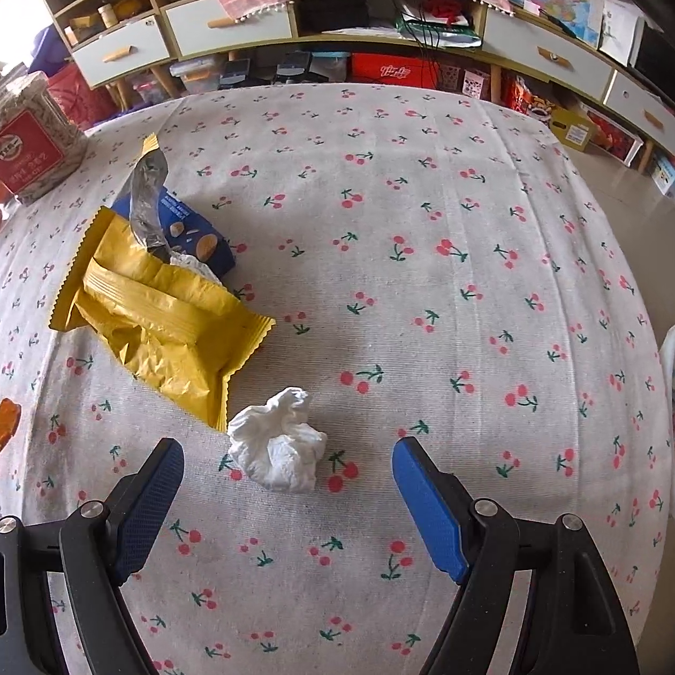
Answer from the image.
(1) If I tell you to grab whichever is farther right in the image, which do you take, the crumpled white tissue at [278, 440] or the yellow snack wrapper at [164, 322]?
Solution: the crumpled white tissue
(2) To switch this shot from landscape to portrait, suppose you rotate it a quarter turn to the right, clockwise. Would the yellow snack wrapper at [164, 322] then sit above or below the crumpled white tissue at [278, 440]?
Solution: above
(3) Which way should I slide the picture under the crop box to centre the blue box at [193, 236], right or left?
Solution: right
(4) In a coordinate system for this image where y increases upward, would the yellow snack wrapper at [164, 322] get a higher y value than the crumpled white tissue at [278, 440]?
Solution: yes
